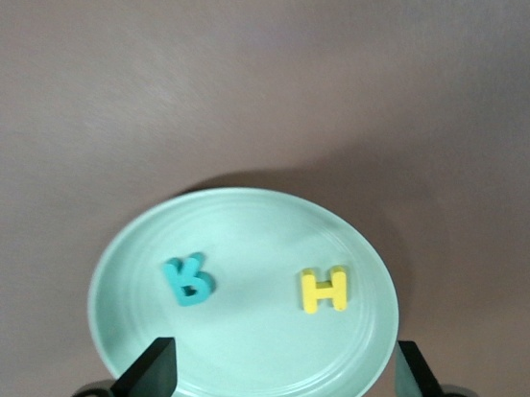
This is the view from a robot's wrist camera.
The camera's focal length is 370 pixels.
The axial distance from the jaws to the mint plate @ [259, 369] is 11.5 cm.
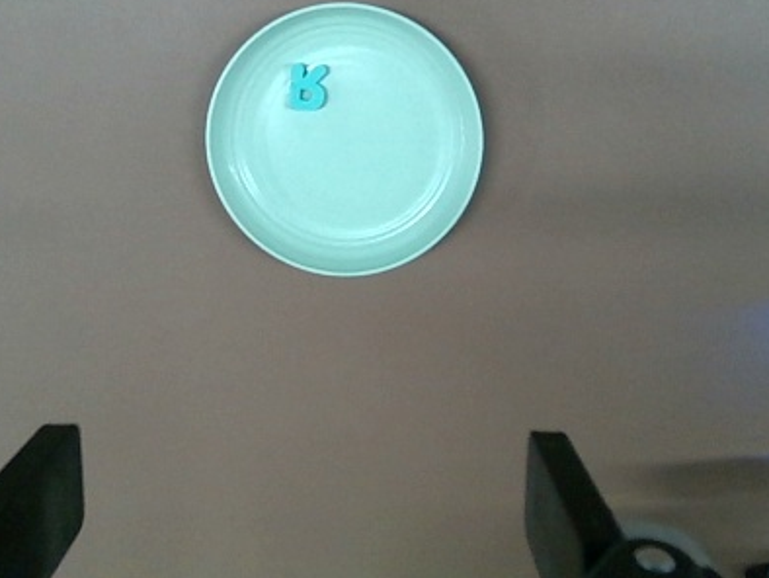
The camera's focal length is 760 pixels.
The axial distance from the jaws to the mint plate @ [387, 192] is 41.1 cm.
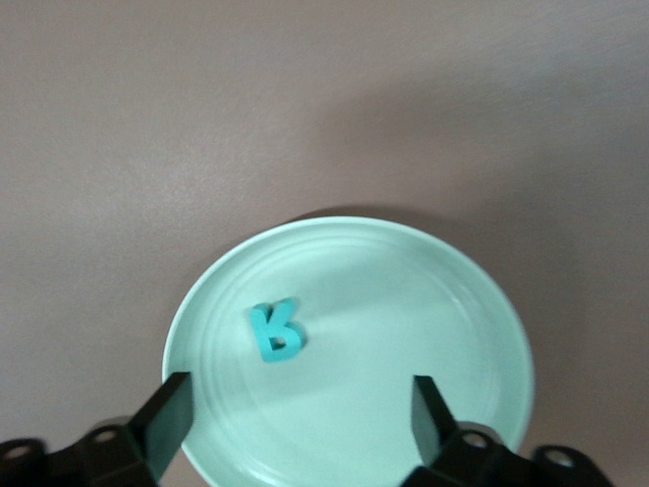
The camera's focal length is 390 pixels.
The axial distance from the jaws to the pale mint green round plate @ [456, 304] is 5.4 cm.
